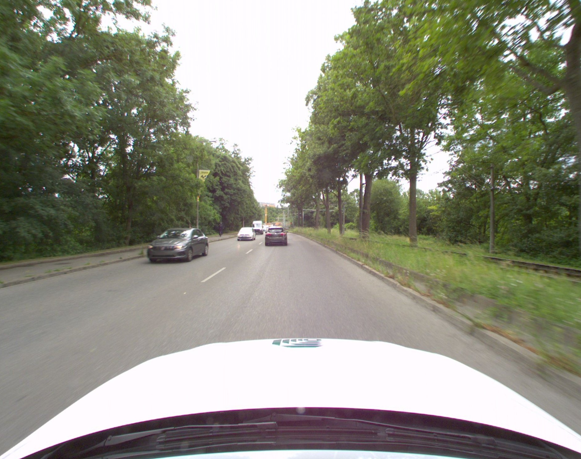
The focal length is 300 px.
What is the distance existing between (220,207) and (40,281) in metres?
40.8

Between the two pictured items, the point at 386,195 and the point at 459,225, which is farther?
the point at 386,195

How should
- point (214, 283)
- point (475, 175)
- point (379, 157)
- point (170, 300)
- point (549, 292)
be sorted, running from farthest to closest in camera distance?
point (475, 175) → point (379, 157) → point (214, 283) → point (170, 300) → point (549, 292)

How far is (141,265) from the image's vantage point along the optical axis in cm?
1211

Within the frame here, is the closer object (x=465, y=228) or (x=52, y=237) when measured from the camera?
(x=52, y=237)

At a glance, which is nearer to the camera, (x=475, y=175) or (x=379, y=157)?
(x=379, y=157)

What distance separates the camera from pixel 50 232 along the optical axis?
13432 millimetres

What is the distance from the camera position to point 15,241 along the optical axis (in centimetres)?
1189

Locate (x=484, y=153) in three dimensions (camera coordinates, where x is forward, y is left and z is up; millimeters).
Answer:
(25966, -16865, 6515)

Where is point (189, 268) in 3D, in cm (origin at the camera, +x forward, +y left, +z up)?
(1088, 363, -140)

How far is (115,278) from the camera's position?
9179 mm

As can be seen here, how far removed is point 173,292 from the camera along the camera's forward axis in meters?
7.16

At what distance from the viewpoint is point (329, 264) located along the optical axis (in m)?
11.6

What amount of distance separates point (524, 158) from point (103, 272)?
41.8 feet

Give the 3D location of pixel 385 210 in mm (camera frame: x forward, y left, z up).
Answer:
(48871, -15461, 2997)

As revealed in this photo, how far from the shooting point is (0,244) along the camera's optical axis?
37.1 feet

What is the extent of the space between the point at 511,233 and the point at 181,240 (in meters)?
24.8

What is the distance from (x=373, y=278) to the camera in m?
8.60

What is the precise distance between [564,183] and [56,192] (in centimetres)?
2867

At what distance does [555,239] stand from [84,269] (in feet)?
85.4

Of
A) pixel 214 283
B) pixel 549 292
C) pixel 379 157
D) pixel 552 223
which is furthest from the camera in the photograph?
pixel 552 223

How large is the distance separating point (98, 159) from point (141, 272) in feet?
71.2

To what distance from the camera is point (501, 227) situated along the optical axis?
3305 centimetres
